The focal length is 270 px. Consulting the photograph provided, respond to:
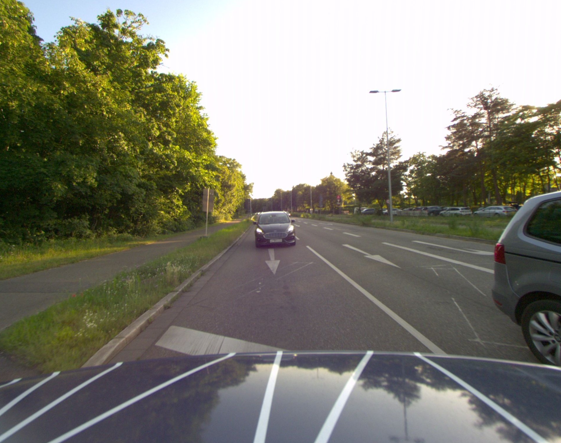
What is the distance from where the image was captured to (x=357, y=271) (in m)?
7.27

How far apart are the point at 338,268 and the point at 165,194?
54.5ft

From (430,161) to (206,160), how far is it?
2290 inches

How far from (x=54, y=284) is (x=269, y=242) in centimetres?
697

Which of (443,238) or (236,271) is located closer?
(236,271)

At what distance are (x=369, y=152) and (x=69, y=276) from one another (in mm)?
47662

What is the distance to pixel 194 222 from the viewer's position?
28324 mm

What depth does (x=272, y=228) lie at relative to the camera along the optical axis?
39.4ft

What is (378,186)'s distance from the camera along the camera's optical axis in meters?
43.0

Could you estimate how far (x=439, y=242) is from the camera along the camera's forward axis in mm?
11655

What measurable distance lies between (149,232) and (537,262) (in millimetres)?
18375

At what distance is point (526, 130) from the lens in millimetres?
36905

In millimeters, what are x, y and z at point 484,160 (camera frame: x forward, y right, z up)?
(42686, 32575, 9818)

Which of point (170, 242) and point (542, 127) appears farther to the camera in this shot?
point (542, 127)

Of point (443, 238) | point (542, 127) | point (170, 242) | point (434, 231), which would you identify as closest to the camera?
point (443, 238)

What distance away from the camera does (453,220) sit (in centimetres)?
1354

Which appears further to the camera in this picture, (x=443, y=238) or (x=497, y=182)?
(x=497, y=182)

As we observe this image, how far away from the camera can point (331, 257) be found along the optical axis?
30.7 feet

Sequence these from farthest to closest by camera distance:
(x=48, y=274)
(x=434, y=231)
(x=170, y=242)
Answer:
(x=170, y=242) → (x=434, y=231) → (x=48, y=274)

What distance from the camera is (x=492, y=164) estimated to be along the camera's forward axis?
41.4 metres

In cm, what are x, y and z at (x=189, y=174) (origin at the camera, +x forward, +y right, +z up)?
(1984, -678, 348)

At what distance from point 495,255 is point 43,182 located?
44.5 ft

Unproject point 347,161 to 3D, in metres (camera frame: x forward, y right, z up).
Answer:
(48.51, 12.18, 10.98)
